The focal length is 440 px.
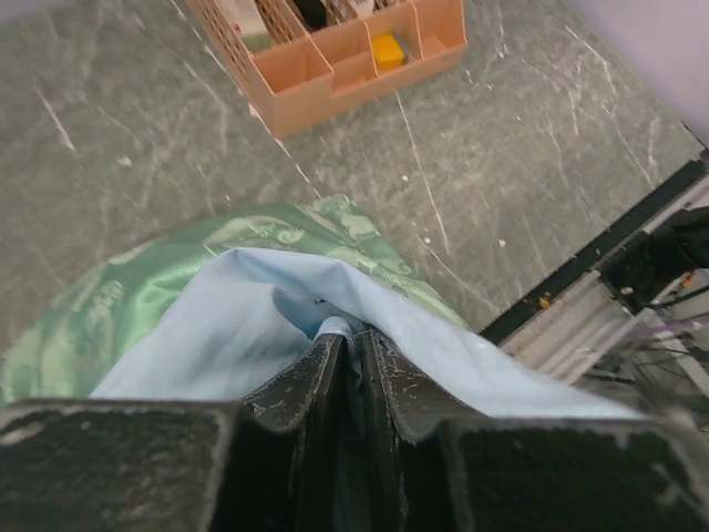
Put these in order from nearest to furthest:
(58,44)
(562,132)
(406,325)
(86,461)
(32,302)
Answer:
(86,461)
(406,325)
(32,302)
(58,44)
(562,132)

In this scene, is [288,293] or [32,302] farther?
[32,302]

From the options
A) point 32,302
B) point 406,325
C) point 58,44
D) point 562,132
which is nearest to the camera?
point 406,325

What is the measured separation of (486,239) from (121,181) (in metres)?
0.477

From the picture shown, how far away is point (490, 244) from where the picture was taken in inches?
23.11

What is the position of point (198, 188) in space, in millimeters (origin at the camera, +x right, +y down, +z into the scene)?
(-195, -101, 546)

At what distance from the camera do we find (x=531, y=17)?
74.0 cm

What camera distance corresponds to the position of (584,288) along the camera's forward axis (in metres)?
0.589

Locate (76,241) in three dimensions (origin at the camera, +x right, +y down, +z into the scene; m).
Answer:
(-0.322, -0.033, 0.501)

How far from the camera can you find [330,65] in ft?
1.730

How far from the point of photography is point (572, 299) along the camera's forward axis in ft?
1.905

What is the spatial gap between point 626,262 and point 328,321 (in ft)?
1.998

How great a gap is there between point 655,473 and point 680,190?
32.49 inches

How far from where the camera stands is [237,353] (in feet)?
0.456

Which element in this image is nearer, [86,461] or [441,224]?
[86,461]

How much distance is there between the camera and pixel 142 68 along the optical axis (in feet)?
1.923

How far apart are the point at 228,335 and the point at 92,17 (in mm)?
675

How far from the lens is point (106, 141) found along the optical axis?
0.546 m

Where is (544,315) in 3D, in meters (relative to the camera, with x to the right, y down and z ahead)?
(0.251, 0.061, 0.568)

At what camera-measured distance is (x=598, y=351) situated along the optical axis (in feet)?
1.836

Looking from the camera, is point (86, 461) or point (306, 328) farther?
point (306, 328)

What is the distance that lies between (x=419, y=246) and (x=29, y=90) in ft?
1.773

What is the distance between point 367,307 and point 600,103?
0.752 metres
